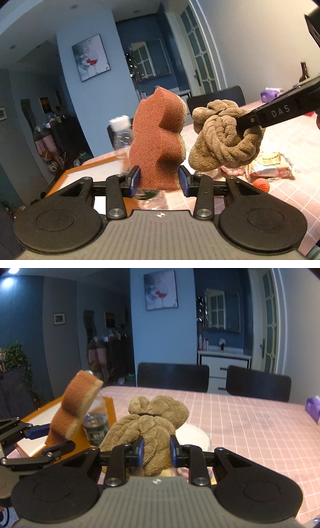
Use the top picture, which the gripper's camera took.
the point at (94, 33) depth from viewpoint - 1.53 m
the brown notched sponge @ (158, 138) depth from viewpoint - 0.15 m
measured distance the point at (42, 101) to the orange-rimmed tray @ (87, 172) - 2.90 m
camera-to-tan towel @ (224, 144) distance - 0.19 m
